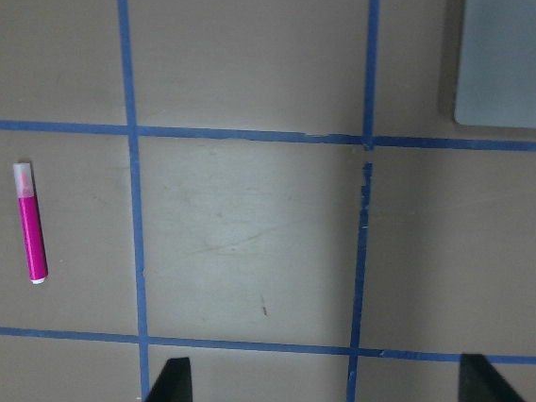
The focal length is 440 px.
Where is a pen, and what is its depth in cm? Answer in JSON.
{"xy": [29, 224], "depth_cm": 44.8}
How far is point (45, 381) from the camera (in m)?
0.520
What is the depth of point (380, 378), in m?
0.507
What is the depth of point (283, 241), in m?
0.458
